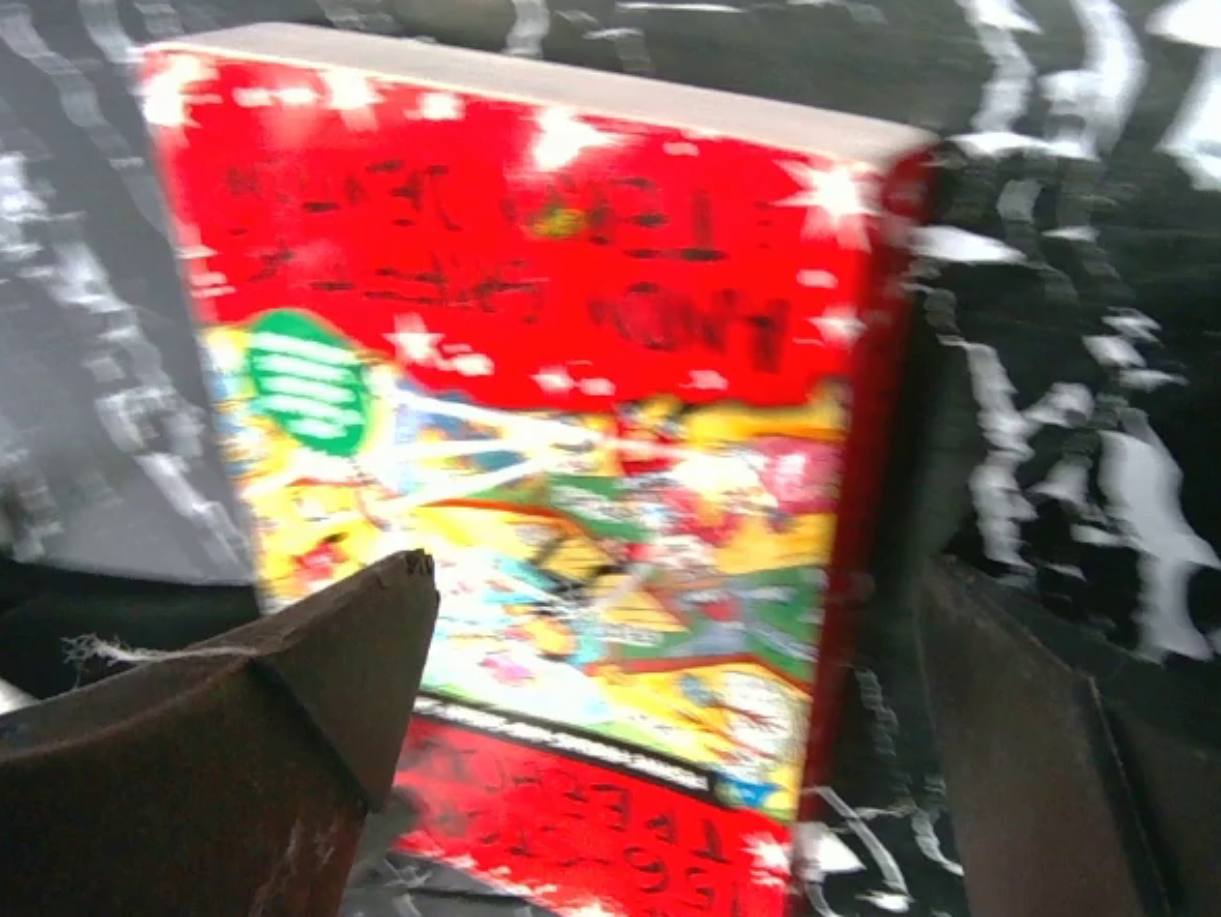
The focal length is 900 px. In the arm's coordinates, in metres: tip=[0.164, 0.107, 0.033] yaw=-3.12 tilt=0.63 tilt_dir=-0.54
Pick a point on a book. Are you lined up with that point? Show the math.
Book: pixel (541, 265)
Where the gripper would land if lowered straight down: (683, 557)
Gap right in the image ≈ -0.024 m
Gap up in the image ≈ 0.048 m
Image right, in the arm's axes = (cos(yaw), sin(yaw)) = (cos(-3.12), sin(-3.12)) = (-1.000, -0.022)
Image up, in the arm's axes = (-sin(yaw), cos(yaw)) = (0.022, -1.000)
Move = gap right × image right + gap up × image up = -0.024 × (-1.000, -0.022) + 0.048 × (0.022, -1.000) = (0.025, -0.047) m
Target = tip + move = (0.164, 0.107) + (0.025, -0.047) = (0.189, 0.060) m
Distance to move = √(0.025² + (-0.047)²) = 0.053 m
Lined up (within 0.02 m)? 0.053 ≥ 0.02, so no
